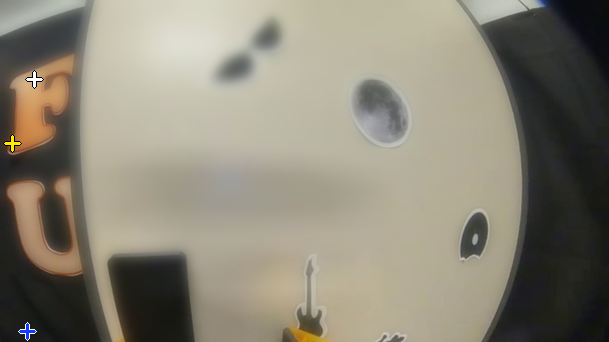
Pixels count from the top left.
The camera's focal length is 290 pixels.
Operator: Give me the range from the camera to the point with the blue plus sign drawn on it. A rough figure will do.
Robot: 40 cm
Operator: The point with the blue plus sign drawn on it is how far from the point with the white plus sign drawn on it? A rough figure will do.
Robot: 85 cm
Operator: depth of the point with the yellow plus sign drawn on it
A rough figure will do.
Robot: 46 cm
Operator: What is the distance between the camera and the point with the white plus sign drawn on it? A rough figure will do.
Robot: 49 cm
